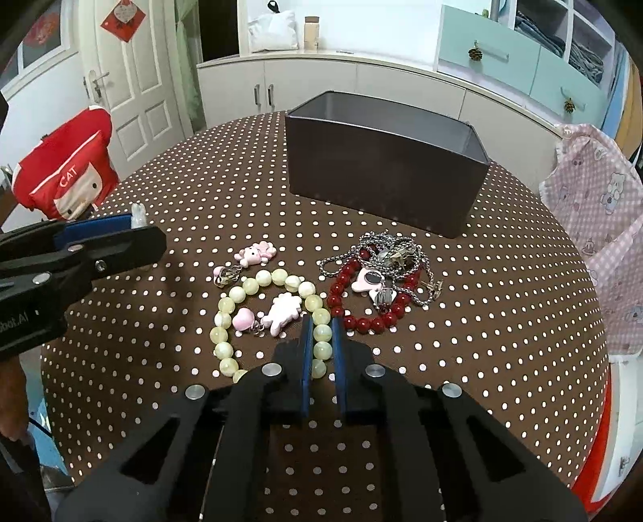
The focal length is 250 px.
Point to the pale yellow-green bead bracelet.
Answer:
[257,281]

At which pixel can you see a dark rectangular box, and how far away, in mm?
(381, 160), 148 mm

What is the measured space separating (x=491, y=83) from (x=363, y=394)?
100.4 cm

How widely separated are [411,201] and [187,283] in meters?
0.159

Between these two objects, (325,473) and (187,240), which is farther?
(187,240)

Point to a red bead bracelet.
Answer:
(362,322)

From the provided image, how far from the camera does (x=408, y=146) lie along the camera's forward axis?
0.133 m

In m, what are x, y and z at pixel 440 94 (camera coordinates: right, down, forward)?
(0.390, -0.547, 0.599)

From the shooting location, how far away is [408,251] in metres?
0.145

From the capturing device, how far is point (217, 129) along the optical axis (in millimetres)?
299

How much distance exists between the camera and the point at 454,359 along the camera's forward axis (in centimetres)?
11.5

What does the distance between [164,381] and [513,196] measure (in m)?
0.358

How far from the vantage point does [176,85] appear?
1.422m

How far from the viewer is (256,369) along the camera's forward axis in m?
0.077

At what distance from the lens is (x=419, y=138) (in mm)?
201

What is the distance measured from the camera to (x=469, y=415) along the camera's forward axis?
0.171 ft

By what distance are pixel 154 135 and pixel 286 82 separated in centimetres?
137.1

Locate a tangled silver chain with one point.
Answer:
(386, 253)

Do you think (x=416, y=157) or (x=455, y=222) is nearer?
(x=416, y=157)

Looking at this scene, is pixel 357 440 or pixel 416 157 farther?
pixel 416 157

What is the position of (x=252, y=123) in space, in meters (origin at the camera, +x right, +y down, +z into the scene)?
(-0.094, -0.197, 0.303)
